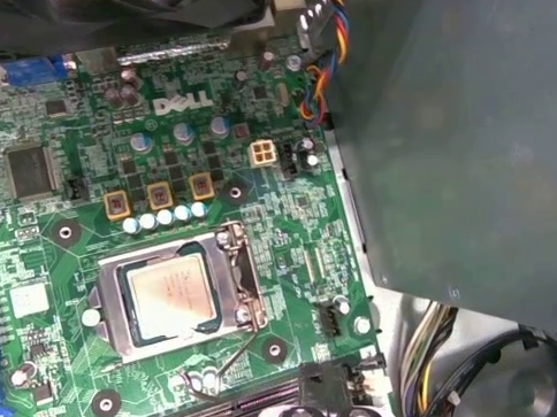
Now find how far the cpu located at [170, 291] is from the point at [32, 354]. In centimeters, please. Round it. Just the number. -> 6
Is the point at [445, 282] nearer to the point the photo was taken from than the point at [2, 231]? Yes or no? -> yes
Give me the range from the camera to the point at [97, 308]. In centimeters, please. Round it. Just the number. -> 20
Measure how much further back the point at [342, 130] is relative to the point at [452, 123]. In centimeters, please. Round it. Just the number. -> 9
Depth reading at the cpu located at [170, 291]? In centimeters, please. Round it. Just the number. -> 20
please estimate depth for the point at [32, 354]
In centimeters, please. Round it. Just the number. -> 19
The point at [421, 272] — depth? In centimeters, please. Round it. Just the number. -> 18
